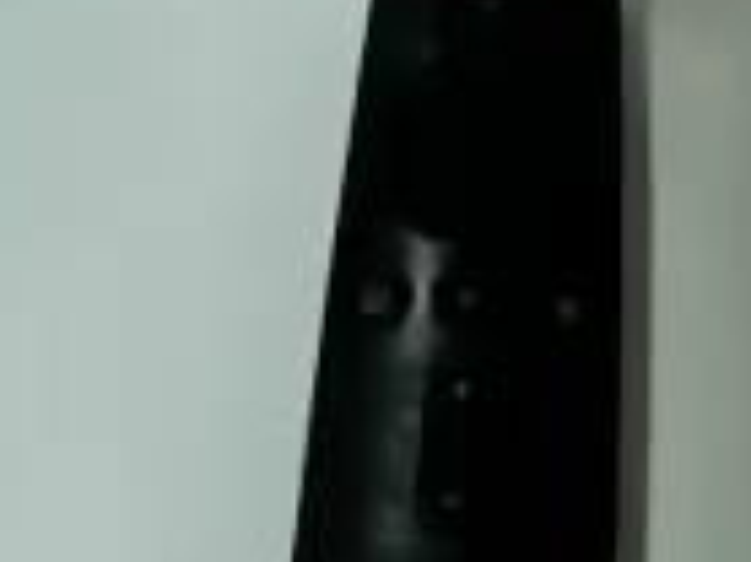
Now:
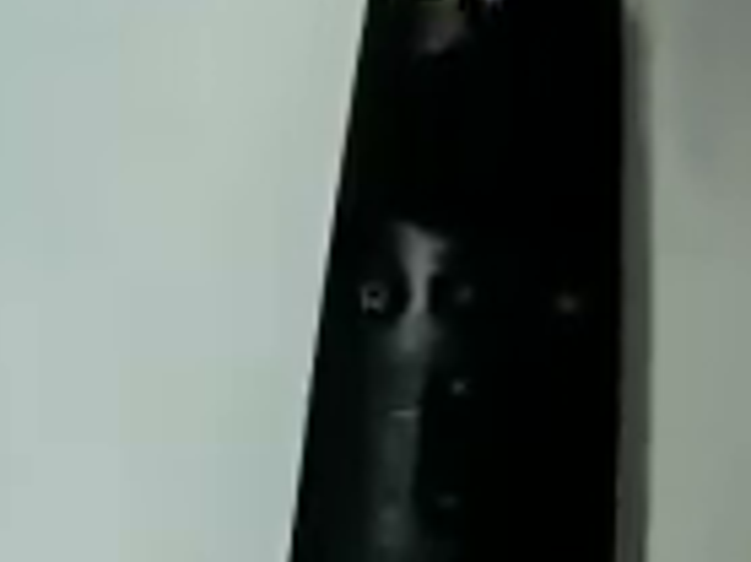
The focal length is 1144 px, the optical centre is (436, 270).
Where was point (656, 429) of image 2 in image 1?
[651, 431]
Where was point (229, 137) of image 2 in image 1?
[228, 145]
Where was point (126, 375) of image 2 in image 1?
[127, 379]
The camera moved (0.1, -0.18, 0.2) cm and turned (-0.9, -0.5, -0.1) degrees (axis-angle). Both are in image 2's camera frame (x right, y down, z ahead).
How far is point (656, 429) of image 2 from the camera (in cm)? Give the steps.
In image 1: (651, 431)
Lens distortion: small
With the camera's turn undone = (651, 431) rotated by (0.9, 0.5, 0.1) degrees = (661, 413)
Shift in y = 413 − 429 = -16 px
Pixels from centre = 413 − 270 = 143 px
Depth = (focal length × move down − pixels from centre × move ahead) ÷ shift = (1144 × (-0.18) − 143 × 0.2) ÷ (-16) = (-205.92 − 28.6) ÷ (-16) = -234.52 ÷ (-16) = 14.7 cm
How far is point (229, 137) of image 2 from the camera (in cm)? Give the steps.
In image 1: (228, 145)
Lens distortion: small
With the camera's turn undone = (228, 145) rotated by (0.9, 0.5, 0.1) degrees = (238, 127)
Shift in y = 127 − 137 = -10 px
Pixels from centre = 127 − 270 = -143 px
Depth = (focal length × move down − pixels from centre × move ahead) ÷ shift = (1144 × (-0.18) − (-143) × 0.2) ÷ (-10) = (-205.92 − (-28.6)) ÷ (-10) = -177.32 ÷ (-10) = 17.7 cm
